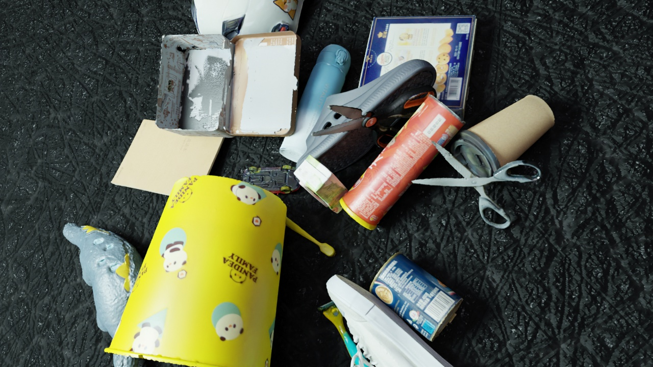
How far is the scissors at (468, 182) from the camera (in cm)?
67.1
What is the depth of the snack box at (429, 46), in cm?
81.0
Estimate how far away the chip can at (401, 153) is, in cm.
71.4
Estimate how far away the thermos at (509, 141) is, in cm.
70.5
